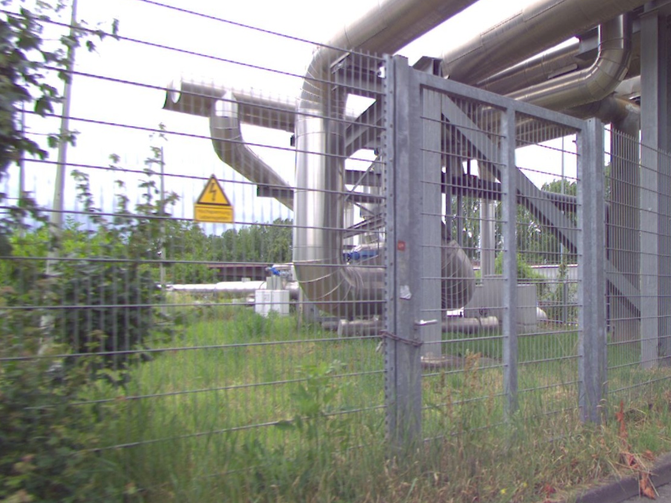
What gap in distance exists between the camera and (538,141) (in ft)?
14.4

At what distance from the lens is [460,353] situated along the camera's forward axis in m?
9.74

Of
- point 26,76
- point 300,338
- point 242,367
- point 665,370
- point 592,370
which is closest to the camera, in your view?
point 26,76

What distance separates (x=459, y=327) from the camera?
12645mm

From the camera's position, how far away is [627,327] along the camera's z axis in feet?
33.0

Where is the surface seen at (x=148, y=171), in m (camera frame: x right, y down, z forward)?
(-0.91, -0.38, 3.16)

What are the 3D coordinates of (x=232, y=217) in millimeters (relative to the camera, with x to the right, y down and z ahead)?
(-506, -160, 3143)

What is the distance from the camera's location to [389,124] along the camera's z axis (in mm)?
3532

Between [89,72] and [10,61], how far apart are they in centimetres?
35

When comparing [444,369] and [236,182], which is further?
[444,369]

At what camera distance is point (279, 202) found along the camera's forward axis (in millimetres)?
3162

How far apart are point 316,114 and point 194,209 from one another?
84cm

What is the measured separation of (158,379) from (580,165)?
16.9 ft

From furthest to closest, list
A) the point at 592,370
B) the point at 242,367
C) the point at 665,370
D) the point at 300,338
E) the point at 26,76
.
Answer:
the point at 242,367 > the point at 592,370 > the point at 665,370 > the point at 300,338 > the point at 26,76

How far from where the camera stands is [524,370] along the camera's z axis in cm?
723

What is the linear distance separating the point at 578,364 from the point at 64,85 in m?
6.89

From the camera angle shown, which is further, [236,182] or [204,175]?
[236,182]

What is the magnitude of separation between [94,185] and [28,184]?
267 mm

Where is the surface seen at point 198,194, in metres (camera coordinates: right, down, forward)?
(-0.65, -0.26, 3.03)

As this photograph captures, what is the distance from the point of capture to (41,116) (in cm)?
280

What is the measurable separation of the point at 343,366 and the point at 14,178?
597 cm

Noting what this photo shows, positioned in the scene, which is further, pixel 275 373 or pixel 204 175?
pixel 275 373

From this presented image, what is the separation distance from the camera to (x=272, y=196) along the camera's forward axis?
10.7ft
